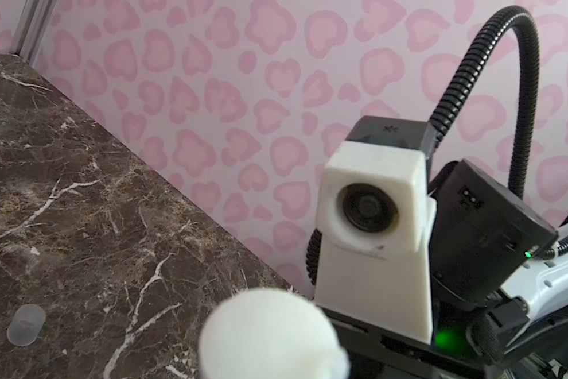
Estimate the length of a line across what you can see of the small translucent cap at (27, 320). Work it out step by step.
Actual size ≈ 4.0 cm
Edge pixels: (16, 346), (35, 304)
Size in pixels = √((35 − 16)² + (346 − 304)²) = 46 px
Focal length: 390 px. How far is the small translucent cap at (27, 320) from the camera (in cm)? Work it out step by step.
Depth = focal length × actual size / size in pixels = 390 × 4.0 / 46 = 33.9 cm
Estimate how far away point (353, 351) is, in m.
0.147
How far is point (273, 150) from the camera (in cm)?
71.2
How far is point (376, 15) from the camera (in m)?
0.617
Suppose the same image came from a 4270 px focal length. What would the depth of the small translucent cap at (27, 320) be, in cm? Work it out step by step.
Depth = focal length × actual size / size in pixels = 4270 × 4.0 / 46 = 371.3 cm
